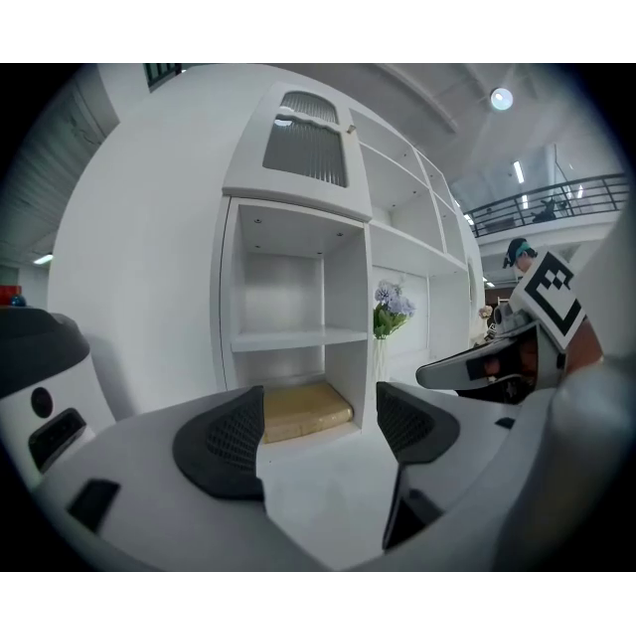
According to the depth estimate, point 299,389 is 0.438 m from the camera.
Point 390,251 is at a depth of 0.451 m.
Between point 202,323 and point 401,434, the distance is 0.500 m.
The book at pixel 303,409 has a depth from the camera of 0.338 m.
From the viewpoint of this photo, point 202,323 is 0.374 m away.
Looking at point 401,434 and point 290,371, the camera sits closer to point 401,434.
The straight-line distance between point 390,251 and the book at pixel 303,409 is 0.540 m.
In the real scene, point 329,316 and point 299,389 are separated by 0.248 m, point to point.
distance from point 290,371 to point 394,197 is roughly 0.852 m
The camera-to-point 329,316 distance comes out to 0.462 m.
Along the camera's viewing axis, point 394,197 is 0.538 m out.
